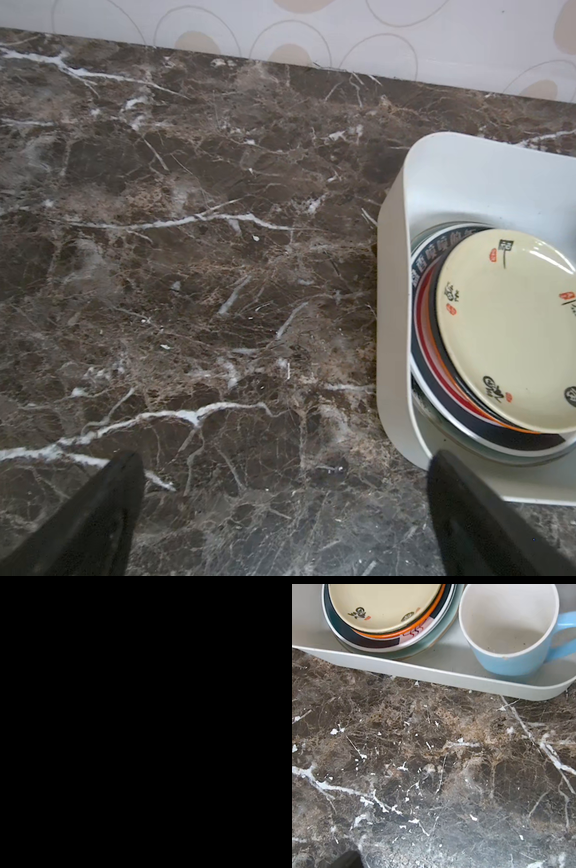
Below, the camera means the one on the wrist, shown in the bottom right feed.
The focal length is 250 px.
How far is the point at column 423, row 760 away from the point at column 520, row 816?
A: 7.0cm B: 13.2cm
B
Based on this photo, what's the distance between the point at column 393, row 822 and the point at column 434, row 761?
A: 12.2cm B: 8.5cm
B
How far are the point at column 310, row 747 and the point at column 361, row 792 from each other?
A: 4.0cm B: 9.9cm C: 6.3cm
B
Depth of the point at column 310, row 747 minus depth of the point at column 520, row 816?
A: 3.8cm B: 20.2cm C: 11.5cm D: 6.6cm
C
